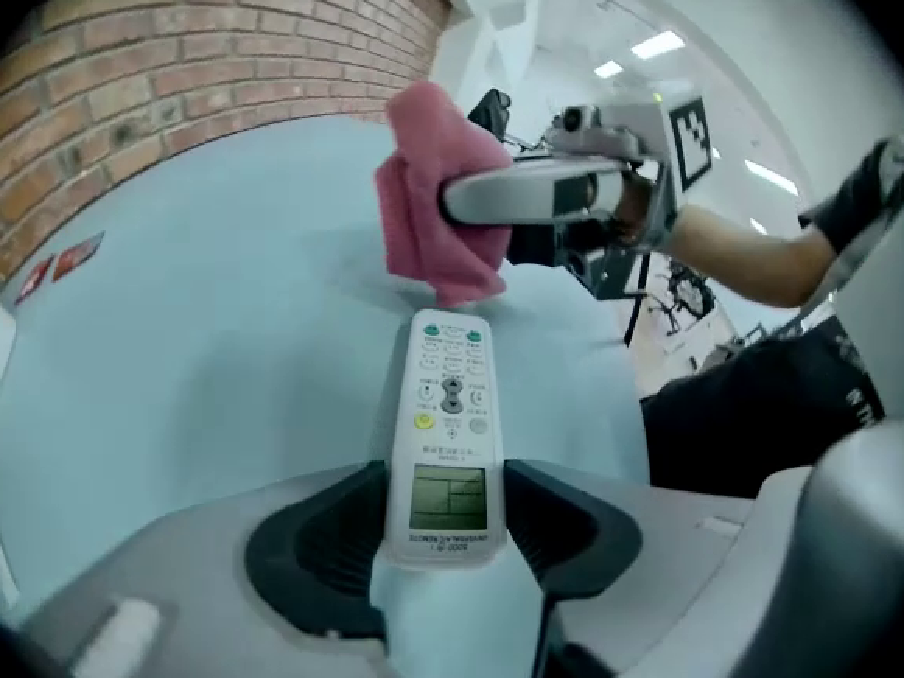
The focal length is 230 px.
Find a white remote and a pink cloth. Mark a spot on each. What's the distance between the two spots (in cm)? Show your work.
White remote: pixel (447, 482), depth ≈ 8.6 cm
Pink cloth: pixel (441, 145), depth ≈ 9.7 cm
Gap across the image ≈ 15.6 cm
Depth gap = 9.7 - 8.6 = 1.1 cm
Straight-line distance = sqrt(gap across the image^2 + depth gap^2) = sqrt(15.6^2 + 1.1^2) = 15.6 cm
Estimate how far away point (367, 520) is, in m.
0.069
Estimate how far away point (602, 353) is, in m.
0.210
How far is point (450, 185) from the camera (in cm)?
10.5
